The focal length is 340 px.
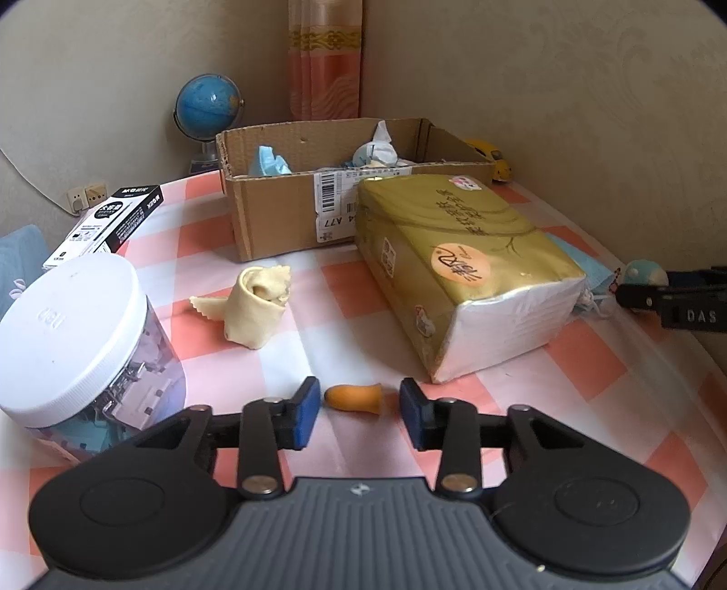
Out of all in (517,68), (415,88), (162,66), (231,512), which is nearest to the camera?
(231,512)

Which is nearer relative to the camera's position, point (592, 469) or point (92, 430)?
point (592, 469)

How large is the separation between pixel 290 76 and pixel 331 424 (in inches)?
37.01

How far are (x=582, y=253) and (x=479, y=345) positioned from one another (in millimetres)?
147

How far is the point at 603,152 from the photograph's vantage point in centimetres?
27.3

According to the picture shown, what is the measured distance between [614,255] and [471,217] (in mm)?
239

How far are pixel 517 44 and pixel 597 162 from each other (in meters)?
0.198

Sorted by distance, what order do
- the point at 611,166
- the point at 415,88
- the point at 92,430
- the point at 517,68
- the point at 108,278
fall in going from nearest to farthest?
the point at 92,430 < the point at 108,278 < the point at 611,166 < the point at 517,68 < the point at 415,88

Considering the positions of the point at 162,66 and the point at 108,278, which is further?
the point at 162,66

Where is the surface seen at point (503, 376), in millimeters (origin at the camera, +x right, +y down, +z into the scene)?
(83, 41, 181)

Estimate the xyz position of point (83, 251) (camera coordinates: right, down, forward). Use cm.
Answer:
(-24.9, -4.8, 22.7)

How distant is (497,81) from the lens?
0.376 meters

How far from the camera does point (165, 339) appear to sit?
0.507 feet

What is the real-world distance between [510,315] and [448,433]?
90mm

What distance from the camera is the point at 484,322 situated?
0.486 ft

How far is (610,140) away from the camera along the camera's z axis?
0.258 m

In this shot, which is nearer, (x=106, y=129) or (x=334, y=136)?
(x=334, y=136)

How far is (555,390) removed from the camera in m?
0.173

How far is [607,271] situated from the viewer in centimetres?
20.7

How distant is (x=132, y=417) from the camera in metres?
0.120

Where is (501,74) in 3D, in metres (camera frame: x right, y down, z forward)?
(0.200, -0.324, 0.362)

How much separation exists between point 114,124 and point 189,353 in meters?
1.152

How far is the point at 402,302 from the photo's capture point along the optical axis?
0.628 ft
